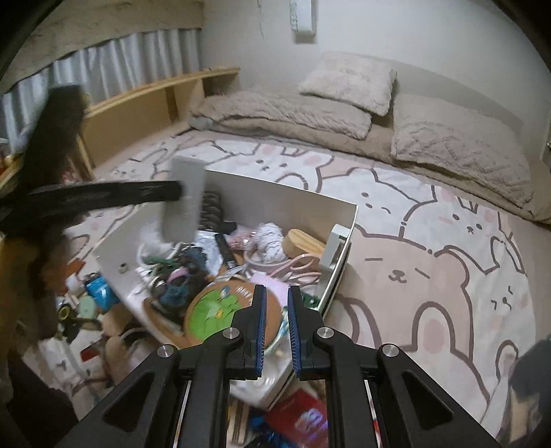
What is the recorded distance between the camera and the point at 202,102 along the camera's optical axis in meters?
0.94

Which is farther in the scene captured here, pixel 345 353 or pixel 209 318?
pixel 209 318

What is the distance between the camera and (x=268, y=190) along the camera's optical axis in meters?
0.34

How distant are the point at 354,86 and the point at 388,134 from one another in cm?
24.8

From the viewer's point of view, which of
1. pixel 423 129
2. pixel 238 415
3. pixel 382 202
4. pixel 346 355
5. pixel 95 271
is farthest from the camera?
pixel 423 129

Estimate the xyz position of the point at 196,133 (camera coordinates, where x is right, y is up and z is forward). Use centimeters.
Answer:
(-37.3, 42.9, 89.6)

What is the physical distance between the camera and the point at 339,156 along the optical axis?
70.1 cm

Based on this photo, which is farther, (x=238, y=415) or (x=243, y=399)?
(x=238, y=415)

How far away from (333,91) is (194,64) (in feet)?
3.38

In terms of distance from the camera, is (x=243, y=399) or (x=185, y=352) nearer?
(x=185, y=352)

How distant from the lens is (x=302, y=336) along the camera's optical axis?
0.08 m

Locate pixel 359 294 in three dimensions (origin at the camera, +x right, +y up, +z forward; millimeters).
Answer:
(130, -107, 300)

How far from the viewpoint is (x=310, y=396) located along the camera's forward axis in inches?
6.55

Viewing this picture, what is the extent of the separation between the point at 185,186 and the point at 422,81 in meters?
1.15

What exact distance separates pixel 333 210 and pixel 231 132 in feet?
2.43

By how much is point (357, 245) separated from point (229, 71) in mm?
1273

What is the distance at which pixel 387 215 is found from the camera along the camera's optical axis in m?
0.44

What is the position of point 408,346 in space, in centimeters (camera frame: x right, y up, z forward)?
(18.7, -16.8, 21.9)

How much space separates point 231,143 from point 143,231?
1.873ft

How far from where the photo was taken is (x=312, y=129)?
2.425 ft

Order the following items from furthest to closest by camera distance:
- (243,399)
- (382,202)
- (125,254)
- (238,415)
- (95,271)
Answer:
(382,202), (95,271), (125,254), (238,415), (243,399)

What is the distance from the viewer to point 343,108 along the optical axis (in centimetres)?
73.6

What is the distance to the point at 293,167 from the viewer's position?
2.008 ft
